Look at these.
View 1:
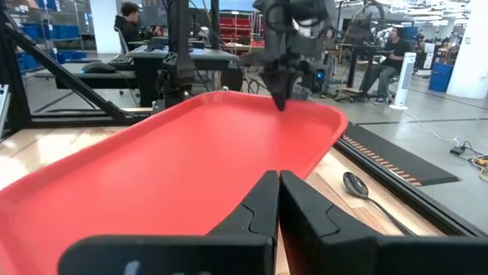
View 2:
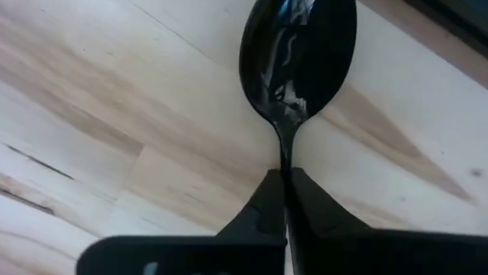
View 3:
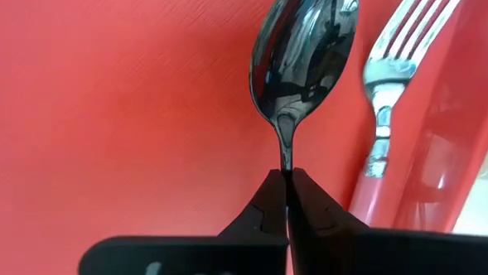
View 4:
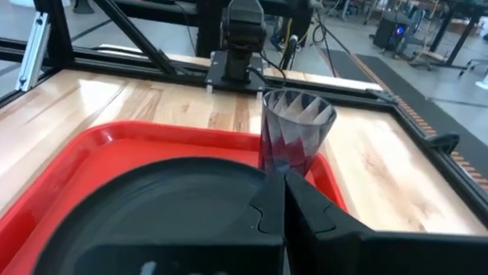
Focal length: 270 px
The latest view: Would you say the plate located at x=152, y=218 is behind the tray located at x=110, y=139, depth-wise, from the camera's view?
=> nope
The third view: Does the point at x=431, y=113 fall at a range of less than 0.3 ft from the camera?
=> nope
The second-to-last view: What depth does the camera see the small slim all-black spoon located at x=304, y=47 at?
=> 0.3 ft
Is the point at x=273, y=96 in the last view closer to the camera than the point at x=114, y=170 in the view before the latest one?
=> nope
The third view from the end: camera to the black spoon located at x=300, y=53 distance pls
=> 0.3 ft
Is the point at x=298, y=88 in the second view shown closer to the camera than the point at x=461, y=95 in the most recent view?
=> yep
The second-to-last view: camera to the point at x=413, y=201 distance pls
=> 0.4 ft
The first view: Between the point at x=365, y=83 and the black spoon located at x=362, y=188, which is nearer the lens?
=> the black spoon located at x=362, y=188
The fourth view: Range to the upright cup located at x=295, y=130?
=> 1.0 ft
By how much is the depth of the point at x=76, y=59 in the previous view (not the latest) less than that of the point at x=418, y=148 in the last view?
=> 1.3 ft
